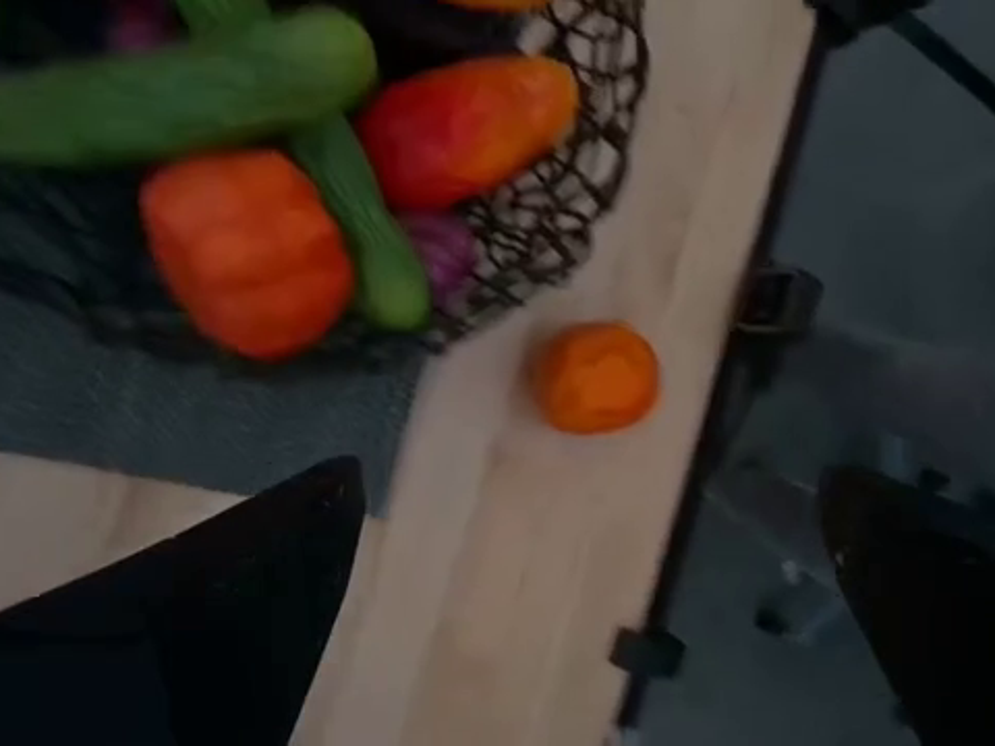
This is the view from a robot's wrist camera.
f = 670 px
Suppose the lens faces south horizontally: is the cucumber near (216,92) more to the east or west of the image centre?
east
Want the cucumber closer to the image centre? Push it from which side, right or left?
left
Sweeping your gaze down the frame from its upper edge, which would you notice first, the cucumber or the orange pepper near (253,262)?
the cucumber
